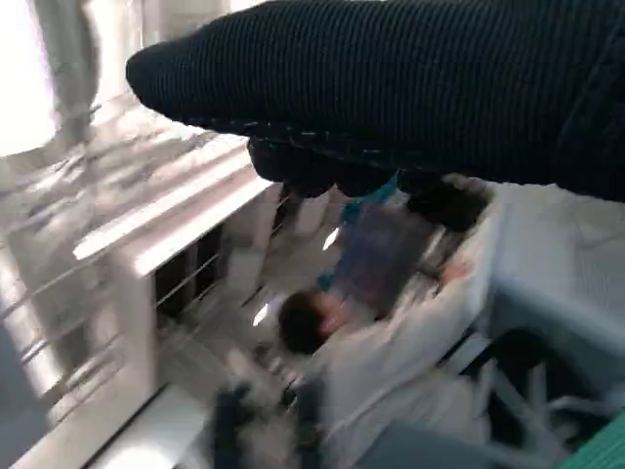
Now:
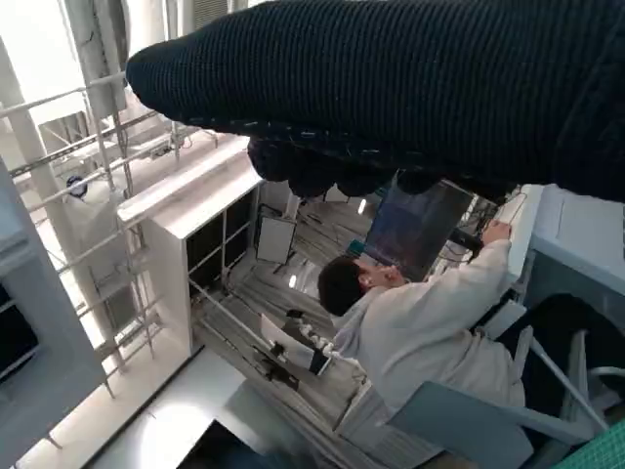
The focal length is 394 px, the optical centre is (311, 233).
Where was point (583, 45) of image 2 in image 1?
on the gripper
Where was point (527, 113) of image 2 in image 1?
on the gripper
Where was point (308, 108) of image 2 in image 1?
on the gripper
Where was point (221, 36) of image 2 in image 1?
on the gripper
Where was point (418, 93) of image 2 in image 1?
on the gripper
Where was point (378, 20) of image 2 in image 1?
on the gripper
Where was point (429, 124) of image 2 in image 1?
on the gripper
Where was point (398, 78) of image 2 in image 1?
on the gripper
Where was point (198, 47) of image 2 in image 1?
on the gripper
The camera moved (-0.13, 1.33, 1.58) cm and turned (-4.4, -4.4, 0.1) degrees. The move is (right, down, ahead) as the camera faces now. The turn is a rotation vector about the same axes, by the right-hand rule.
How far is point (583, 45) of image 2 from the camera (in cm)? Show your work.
In image 1: it moves with the camera, so can't triangulate
Depth ≈ 5.0 cm
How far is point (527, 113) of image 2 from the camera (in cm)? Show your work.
In image 1: it moves with the camera, so can't triangulate
Depth ≈ 5.5 cm
